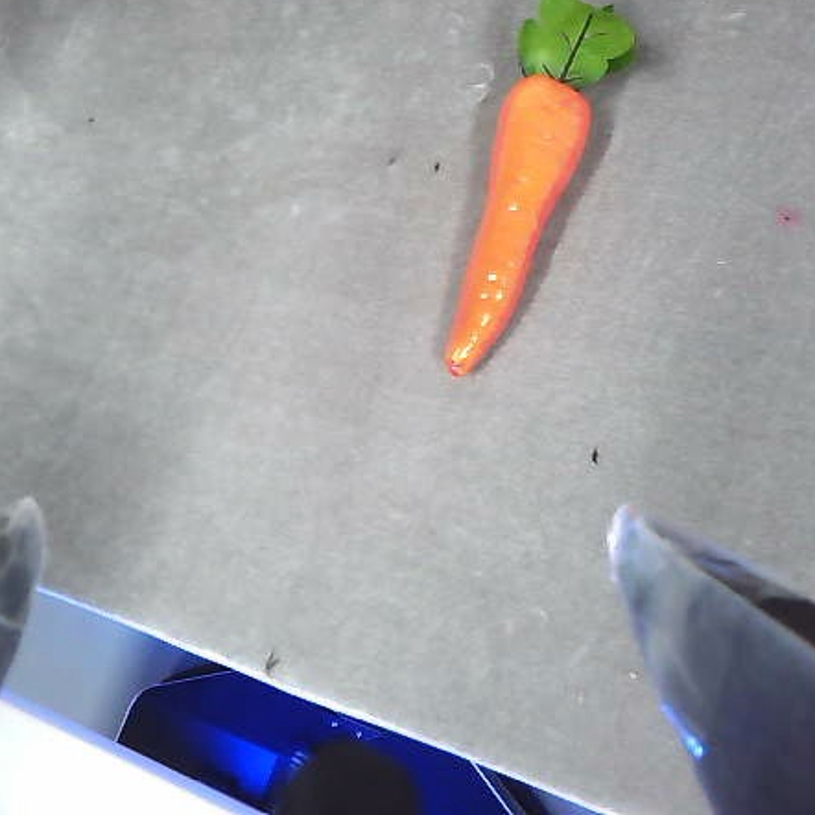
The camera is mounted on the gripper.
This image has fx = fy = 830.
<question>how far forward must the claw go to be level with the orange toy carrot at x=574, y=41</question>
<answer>11.0 inches</answer>
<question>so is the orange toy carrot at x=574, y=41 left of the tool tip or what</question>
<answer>no</answer>
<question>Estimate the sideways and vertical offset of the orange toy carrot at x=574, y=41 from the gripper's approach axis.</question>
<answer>4.2 inches to the right, 2.9 inches up</answer>
